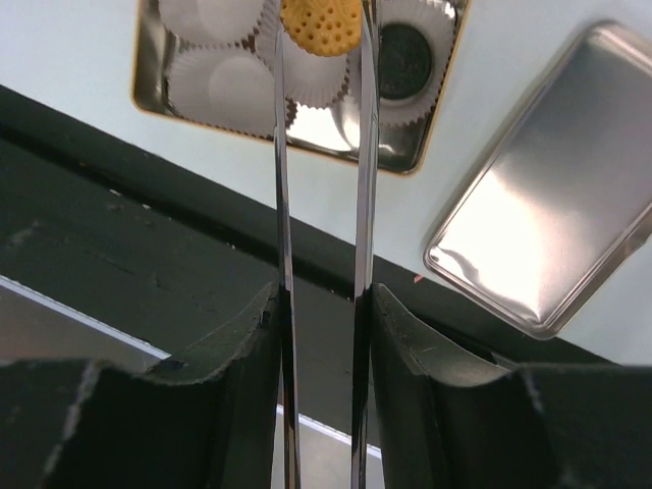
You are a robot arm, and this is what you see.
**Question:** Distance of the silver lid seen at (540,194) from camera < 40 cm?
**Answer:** Yes.

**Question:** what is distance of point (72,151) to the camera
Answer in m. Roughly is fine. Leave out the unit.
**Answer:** 0.33

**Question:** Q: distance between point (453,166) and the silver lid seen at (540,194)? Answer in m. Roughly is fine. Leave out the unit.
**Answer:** 0.06

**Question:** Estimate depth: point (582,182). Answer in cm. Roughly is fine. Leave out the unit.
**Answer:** 27

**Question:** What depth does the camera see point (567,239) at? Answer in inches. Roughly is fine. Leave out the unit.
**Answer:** 11

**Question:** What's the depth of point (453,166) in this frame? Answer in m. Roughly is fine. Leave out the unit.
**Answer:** 0.28

